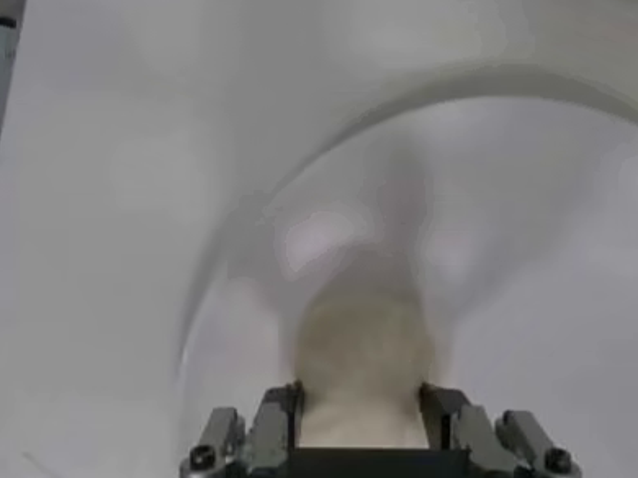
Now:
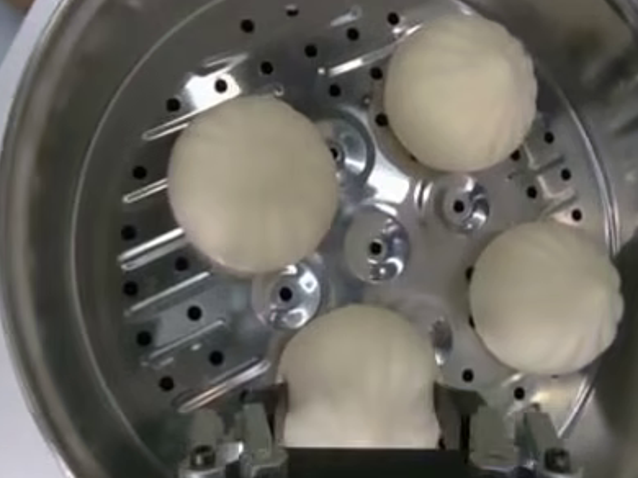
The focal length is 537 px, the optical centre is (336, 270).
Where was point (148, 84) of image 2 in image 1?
out of view
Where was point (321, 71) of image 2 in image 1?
out of view
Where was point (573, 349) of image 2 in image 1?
out of view
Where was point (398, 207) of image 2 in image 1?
out of view
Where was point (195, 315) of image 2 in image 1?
out of view
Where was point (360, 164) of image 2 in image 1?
out of view
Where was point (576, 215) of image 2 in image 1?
out of view
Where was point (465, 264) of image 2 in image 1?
out of view
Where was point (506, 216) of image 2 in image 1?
out of view
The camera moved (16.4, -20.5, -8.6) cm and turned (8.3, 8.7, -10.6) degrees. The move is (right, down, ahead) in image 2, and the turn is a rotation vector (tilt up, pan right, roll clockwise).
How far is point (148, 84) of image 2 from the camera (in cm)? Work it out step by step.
Match in image 1: out of view, so can't triangulate
Estimated depth ≈ 25.0 cm
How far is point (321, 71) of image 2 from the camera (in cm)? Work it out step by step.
Match in image 1: out of view, so can't triangulate
Estimated depth ≈ 27.4 cm
